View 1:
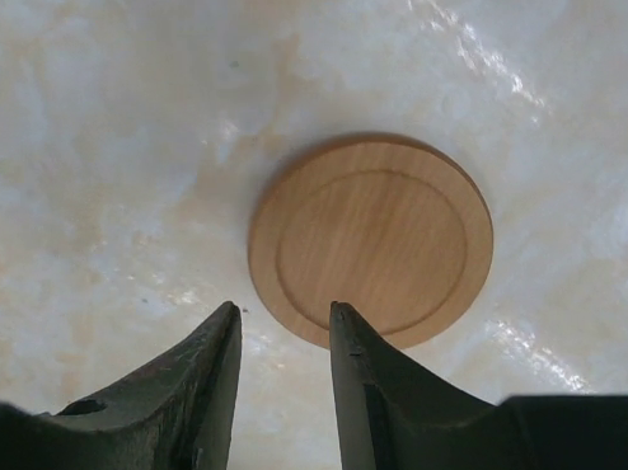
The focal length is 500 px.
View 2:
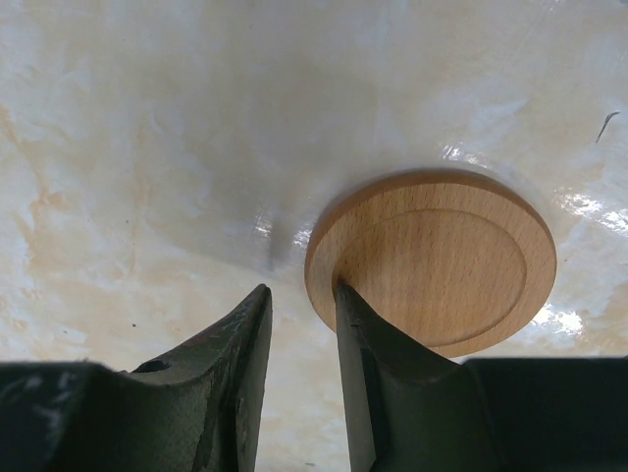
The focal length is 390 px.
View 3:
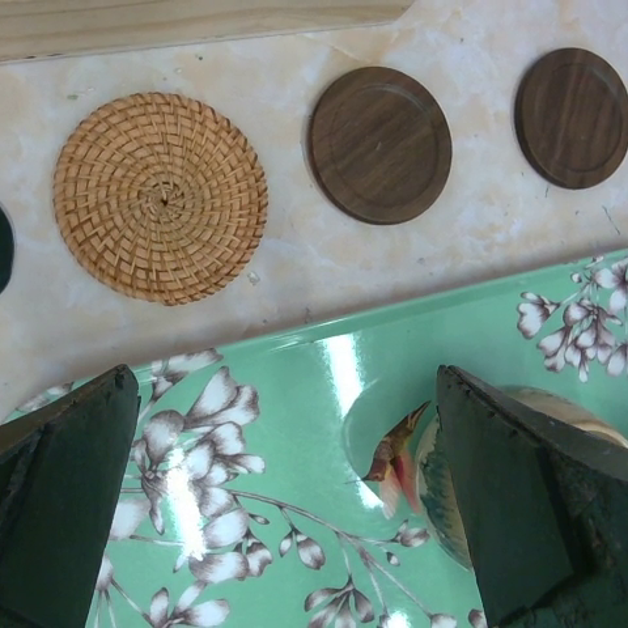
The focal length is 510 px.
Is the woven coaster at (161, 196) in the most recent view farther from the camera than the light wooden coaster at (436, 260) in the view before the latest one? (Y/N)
Y

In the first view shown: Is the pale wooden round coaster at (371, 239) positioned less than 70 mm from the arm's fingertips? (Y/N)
Y

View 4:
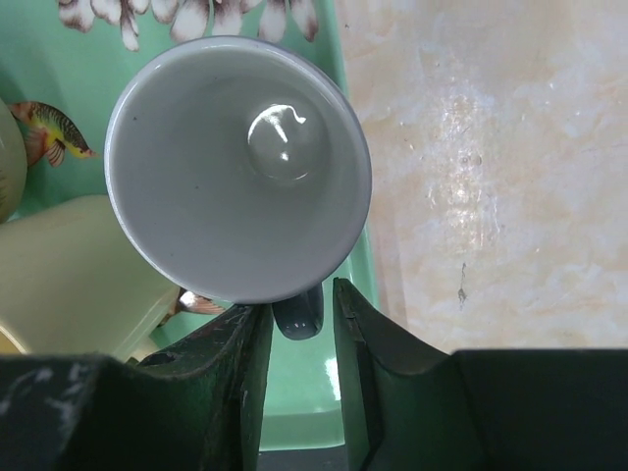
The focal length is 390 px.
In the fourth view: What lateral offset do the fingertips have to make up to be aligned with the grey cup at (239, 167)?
left 22 mm

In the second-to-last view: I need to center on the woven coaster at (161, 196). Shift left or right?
left

